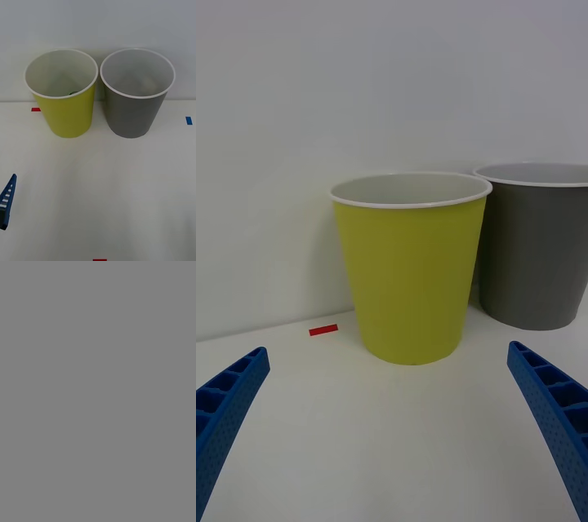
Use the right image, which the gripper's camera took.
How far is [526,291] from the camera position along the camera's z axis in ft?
1.535

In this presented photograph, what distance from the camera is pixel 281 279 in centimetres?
51.4

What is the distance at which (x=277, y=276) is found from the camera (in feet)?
1.673

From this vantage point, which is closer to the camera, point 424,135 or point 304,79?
point 304,79

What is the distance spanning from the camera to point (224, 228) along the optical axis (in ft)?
1.509

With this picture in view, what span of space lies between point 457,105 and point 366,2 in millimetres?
186

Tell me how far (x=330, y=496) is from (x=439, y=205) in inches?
11.44

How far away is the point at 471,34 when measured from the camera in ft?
1.539

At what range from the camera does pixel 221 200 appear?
1.462ft

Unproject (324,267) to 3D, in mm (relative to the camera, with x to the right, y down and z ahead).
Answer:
(-109, 7, 528)

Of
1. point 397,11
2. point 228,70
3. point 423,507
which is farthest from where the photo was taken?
point 397,11

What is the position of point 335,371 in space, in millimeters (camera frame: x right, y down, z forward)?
(-75, 147, 433)

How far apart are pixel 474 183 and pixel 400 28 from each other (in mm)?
237

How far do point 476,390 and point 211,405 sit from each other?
34.1 cm

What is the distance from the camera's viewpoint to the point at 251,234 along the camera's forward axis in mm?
475

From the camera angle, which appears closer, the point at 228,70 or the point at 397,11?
the point at 228,70

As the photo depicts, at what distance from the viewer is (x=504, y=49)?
1.609ft

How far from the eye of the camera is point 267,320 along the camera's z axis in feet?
1.744

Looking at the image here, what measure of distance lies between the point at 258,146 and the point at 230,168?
0.049 m

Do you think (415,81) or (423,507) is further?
(415,81)

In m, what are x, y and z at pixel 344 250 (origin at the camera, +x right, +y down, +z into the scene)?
(-0.060, -0.015, 0.414)

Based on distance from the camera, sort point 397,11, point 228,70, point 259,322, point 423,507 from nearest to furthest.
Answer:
1. point 423,507
2. point 228,70
3. point 397,11
4. point 259,322

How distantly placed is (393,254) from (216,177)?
0.275m
